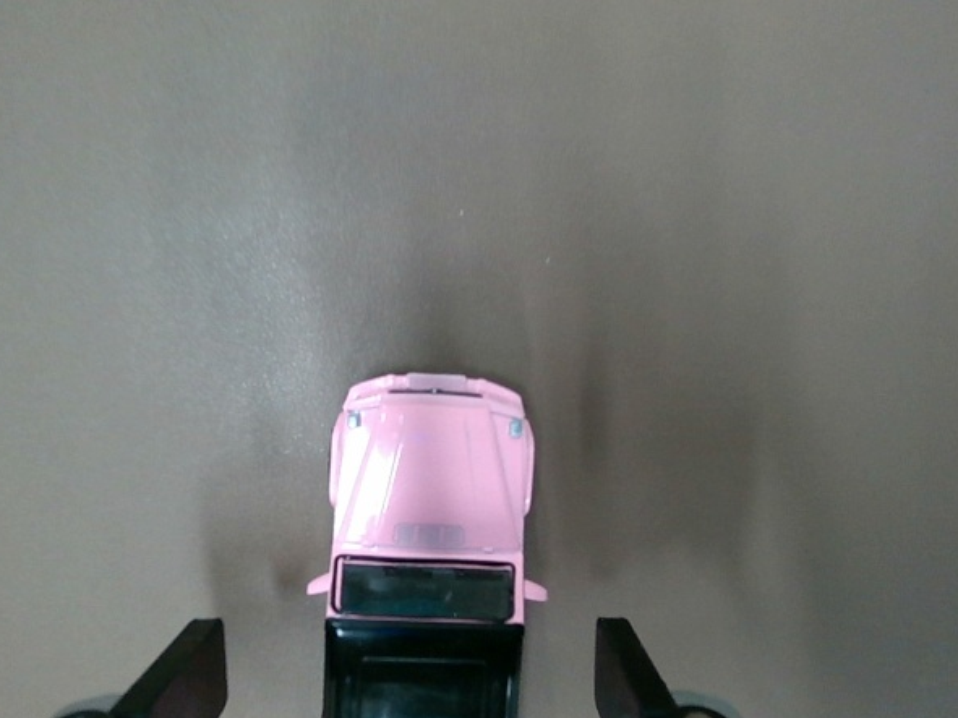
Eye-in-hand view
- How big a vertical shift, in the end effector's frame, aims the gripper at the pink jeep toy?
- 2.2 cm up
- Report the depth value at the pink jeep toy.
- 13.9 cm
